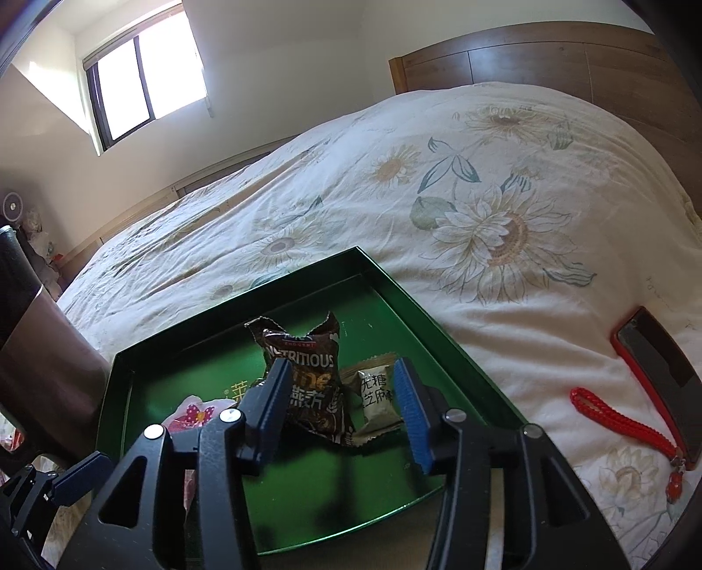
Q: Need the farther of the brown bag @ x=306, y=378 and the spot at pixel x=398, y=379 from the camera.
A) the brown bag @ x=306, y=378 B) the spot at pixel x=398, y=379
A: A
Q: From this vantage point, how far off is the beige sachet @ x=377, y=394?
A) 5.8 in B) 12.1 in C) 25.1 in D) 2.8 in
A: A
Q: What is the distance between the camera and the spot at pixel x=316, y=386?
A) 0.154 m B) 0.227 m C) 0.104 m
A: A
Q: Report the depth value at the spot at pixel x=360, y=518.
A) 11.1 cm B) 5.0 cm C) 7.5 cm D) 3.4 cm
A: A
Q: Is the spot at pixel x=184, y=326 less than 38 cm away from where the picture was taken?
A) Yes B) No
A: A
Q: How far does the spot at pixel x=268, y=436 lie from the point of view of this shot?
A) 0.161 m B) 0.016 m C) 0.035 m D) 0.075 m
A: D
